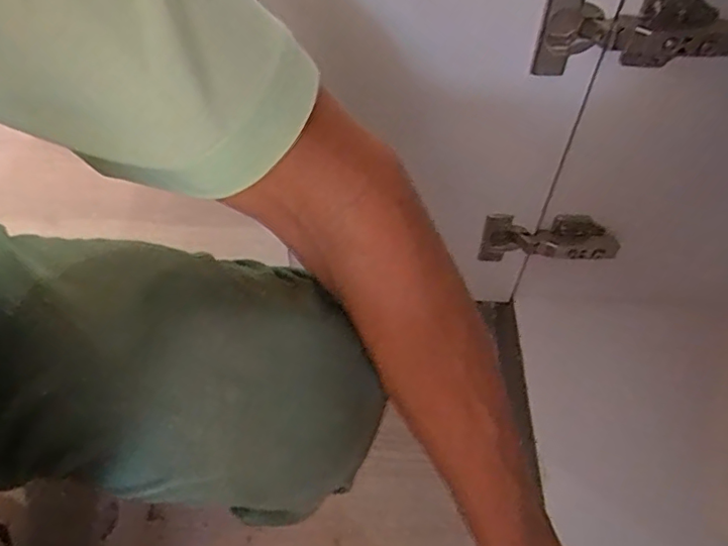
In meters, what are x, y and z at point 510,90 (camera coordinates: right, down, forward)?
(0.109, -0.137, 0.425)

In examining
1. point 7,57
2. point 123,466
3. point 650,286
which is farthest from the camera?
point 650,286

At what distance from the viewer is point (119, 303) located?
27.0 cm

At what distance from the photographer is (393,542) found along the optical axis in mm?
537

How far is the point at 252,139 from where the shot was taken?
0.695 ft

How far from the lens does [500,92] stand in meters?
0.430

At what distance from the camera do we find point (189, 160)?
21.2cm

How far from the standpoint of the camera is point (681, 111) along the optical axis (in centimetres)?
44.7

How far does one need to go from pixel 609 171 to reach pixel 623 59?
0.147 m

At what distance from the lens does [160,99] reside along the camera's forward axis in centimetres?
19.5

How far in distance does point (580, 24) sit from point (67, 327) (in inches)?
14.42

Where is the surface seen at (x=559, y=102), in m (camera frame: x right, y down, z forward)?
(0.148, -0.129, 0.431)

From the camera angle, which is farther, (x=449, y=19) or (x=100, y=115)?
(x=449, y=19)

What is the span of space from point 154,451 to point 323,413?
7.7 cm

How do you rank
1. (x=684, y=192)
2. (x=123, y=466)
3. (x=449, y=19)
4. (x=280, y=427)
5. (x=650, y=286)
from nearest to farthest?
(x=280, y=427), (x=123, y=466), (x=449, y=19), (x=684, y=192), (x=650, y=286)

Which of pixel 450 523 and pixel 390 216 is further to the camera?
pixel 450 523

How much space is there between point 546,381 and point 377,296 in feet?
1.653

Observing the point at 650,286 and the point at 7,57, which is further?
the point at 650,286

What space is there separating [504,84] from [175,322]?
30.0 cm

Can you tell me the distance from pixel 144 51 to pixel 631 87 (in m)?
0.371

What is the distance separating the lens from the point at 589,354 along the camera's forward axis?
66.3 cm

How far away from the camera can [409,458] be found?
0.591 m

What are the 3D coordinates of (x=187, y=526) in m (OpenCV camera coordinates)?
(-0.168, 0.240, 0.540)
